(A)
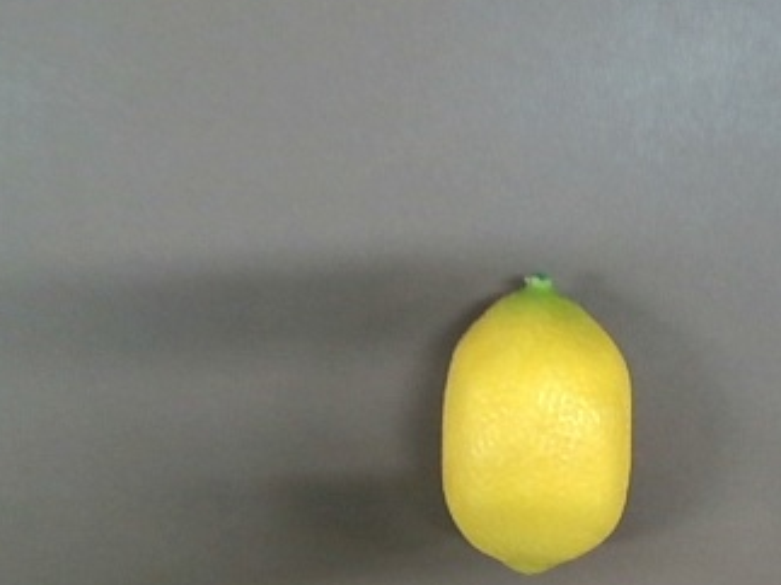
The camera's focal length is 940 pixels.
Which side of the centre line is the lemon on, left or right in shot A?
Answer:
right
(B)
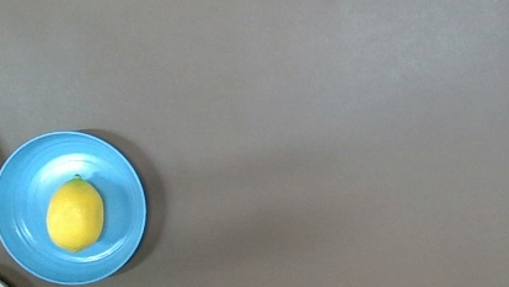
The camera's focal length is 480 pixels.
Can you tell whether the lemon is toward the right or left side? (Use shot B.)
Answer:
left
